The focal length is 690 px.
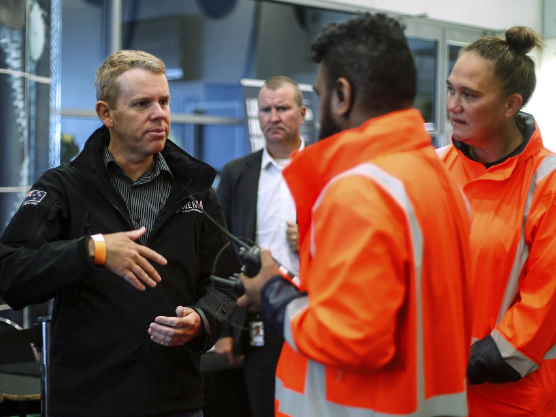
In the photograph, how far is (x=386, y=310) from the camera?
4.04 ft

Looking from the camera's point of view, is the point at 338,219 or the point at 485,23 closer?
the point at 338,219

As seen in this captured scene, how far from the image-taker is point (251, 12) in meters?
10.8

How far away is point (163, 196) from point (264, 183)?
139cm

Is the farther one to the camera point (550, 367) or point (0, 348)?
point (0, 348)

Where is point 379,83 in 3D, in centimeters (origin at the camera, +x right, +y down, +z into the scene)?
(20, -25, 135)

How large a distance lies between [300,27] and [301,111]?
6605 millimetres

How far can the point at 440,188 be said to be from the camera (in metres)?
1.35

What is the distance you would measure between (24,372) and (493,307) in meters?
2.12

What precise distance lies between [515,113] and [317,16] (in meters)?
6.93

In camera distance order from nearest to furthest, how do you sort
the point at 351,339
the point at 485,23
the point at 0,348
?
the point at 351,339 < the point at 0,348 < the point at 485,23

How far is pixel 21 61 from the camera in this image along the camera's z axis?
11.5ft

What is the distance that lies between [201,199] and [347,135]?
0.84 meters

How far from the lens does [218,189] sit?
3512 mm

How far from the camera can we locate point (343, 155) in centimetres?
132

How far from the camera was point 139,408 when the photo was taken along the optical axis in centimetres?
186

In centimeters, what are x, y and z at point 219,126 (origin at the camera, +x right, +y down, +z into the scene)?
(-90, -125, 1054)

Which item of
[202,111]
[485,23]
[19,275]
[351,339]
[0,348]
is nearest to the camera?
[351,339]

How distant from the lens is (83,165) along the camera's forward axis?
1.94 m

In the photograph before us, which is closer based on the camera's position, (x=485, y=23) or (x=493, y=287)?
(x=493, y=287)

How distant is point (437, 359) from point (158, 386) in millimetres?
860

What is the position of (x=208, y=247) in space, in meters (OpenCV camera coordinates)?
(-0.21, 0.12, 2.08)

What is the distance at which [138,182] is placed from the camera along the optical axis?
203 centimetres
